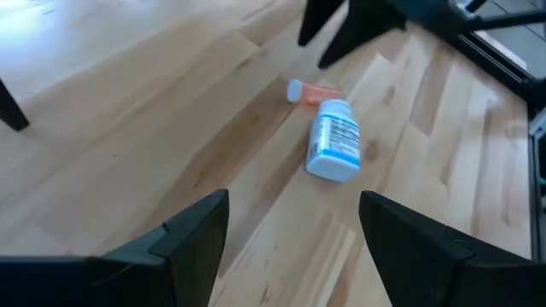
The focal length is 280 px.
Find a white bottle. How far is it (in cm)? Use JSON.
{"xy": [334, 141], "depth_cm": 27.6}
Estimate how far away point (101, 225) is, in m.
0.205
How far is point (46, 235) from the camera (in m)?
0.190
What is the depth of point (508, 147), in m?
0.462
